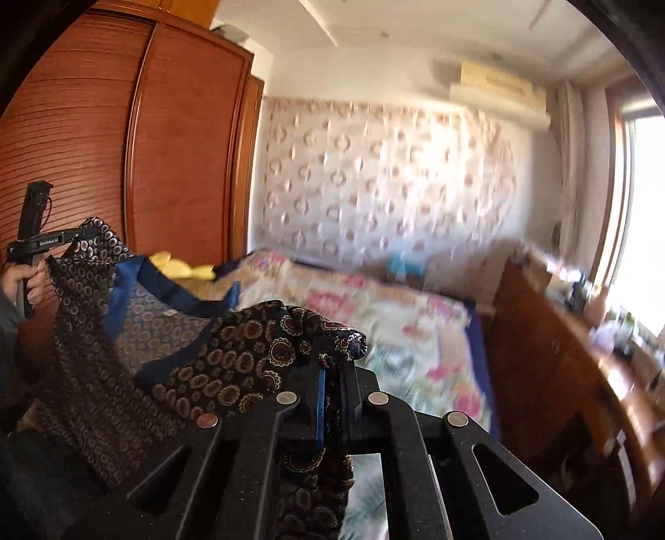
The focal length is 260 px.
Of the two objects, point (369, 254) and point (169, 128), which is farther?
point (369, 254)

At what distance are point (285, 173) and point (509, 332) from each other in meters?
2.240

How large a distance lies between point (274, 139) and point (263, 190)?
0.499 m

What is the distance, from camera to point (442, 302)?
1422 mm

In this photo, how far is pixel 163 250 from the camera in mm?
1040

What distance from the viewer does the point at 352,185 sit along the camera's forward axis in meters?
2.012

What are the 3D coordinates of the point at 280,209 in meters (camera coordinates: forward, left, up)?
(2.296, 0.478, 0.702)

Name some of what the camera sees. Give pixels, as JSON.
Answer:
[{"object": "wooden wardrobe", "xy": [124, 166]}]

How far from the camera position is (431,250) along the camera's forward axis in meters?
1.986

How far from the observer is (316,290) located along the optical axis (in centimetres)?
138.1

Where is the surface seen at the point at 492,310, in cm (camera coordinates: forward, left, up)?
(182.1, -131.6, -20.5)

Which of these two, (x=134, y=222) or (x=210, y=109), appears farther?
(x=210, y=109)

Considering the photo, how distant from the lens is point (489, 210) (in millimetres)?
1700

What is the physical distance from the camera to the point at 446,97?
148.2cm

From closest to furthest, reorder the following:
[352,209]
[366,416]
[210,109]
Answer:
[366,416] < [210,109] < [352,209]

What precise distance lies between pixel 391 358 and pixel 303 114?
207.9 cm

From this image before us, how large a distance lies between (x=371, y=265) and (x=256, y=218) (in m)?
1.207

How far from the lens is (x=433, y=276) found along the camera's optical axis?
6.680 ft
